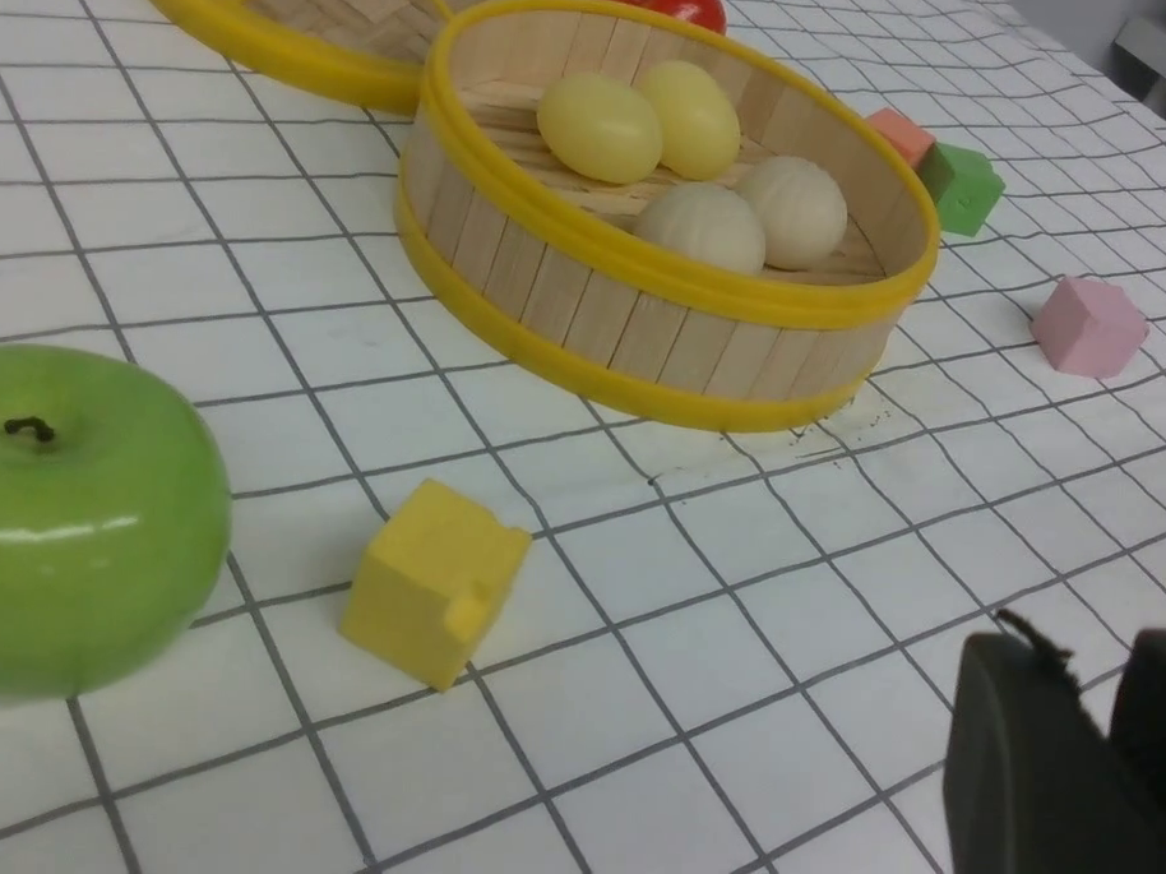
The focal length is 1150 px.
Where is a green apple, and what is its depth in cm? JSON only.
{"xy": [33, 486], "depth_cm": 23.4}
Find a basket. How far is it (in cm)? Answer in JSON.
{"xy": [708, 348], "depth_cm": 40.6}
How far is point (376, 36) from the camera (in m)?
0.524
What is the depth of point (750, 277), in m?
0.393
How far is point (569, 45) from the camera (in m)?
0.521
